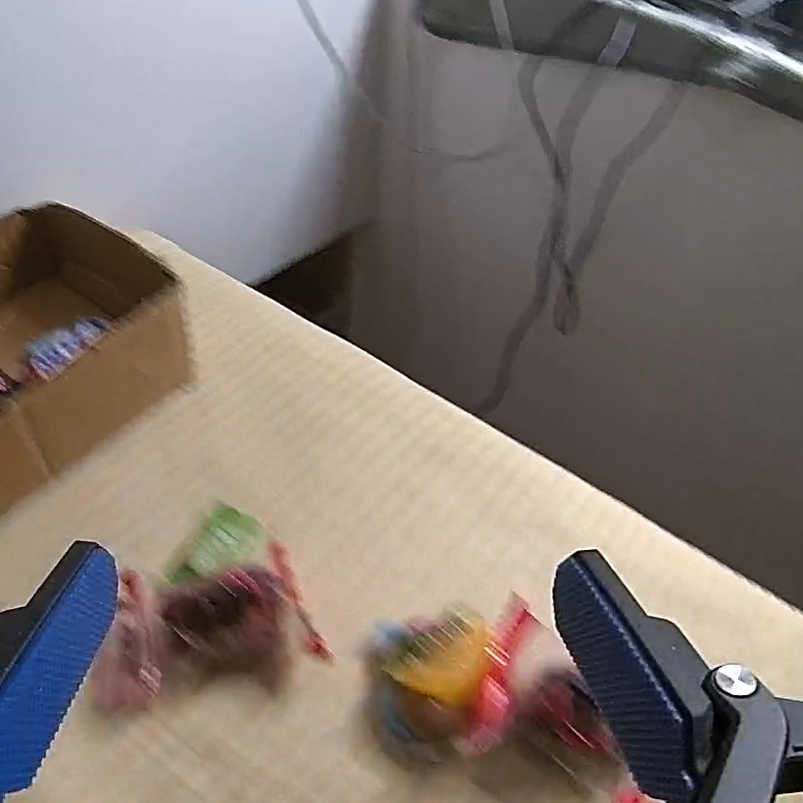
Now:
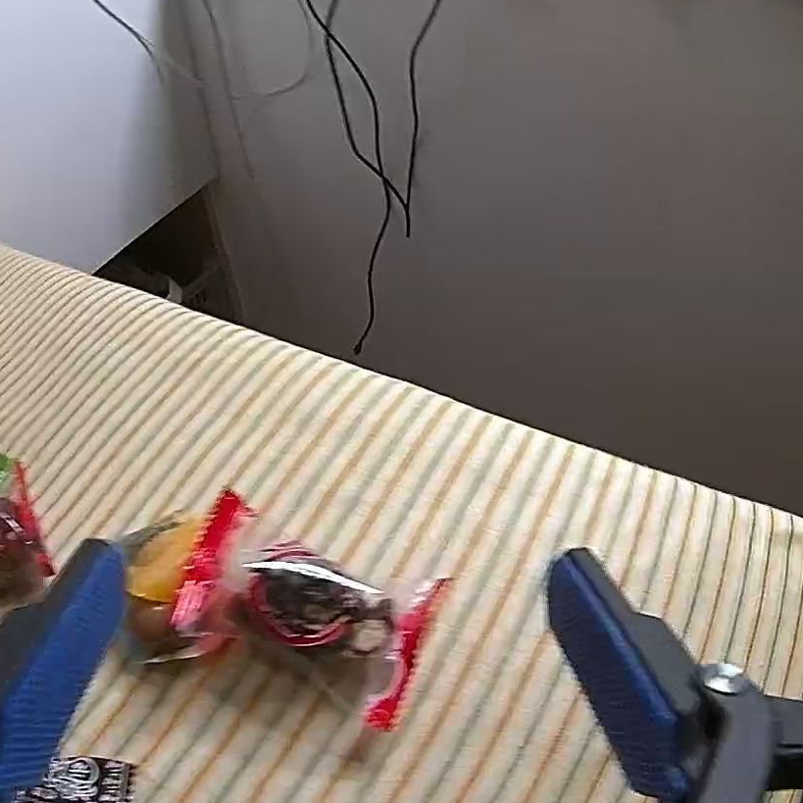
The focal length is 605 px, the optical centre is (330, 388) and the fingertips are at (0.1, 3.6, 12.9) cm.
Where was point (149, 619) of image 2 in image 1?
[433, 715]
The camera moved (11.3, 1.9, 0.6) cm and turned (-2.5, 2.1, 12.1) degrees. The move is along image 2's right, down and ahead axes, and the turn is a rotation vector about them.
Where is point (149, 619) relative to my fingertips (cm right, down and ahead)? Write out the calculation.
In image 1: (433, 715)
Lens distortion: too large to triangulate
Depth by eye ≈ 18.7 cm
Right of the camera ≈ -6.1 cm
Down from the camera ≈ 7.8 cm
Offset = (right, down, depth) - fingertips = (-6.1, 7.8, 18.7) - (0.1, 3.6, 12.9) = (-6.2, 4.2, 5.8) cm
Between the fingers? no
